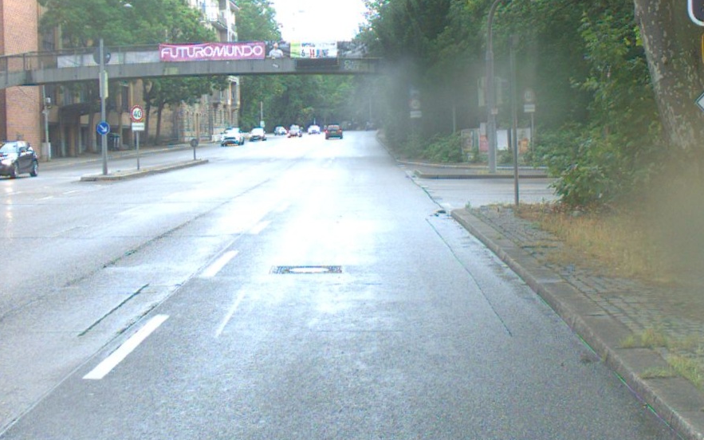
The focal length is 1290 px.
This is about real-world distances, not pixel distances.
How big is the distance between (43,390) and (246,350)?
187cm

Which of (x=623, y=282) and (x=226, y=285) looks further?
(x=226, y=285)

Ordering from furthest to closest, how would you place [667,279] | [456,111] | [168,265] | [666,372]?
1. [456,111]
2. [168,265]
3. [667,279]
4. [666,372]

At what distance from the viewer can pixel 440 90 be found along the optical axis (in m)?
61.8

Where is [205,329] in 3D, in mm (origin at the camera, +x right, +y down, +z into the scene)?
(-1143, 808, 10115)

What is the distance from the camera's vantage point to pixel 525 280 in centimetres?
1286

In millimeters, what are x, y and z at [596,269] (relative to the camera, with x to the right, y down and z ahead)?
(2412, 460, 12742)

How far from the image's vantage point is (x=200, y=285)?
13276 mm

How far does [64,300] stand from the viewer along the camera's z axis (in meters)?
12.2

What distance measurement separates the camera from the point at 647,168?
20.7m

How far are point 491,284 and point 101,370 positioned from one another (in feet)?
17.3

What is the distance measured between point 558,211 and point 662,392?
14236 mm

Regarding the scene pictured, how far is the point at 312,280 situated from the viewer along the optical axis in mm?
13287

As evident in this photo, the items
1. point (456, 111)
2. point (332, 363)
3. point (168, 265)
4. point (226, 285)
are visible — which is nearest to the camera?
point (332, 363)

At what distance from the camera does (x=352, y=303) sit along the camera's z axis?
1164 centimetres

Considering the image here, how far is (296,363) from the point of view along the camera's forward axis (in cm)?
866

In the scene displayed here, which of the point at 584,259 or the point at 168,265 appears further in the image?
the point at 168,265

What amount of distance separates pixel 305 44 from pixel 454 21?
9757 millimetres

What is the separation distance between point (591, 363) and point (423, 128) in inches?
2128

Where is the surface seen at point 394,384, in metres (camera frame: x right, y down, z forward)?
(0.26, 0.95, 7.95)

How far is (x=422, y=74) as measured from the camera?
62718 mm

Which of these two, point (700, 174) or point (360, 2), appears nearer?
point (700, 174)

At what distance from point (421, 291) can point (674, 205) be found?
10070mm
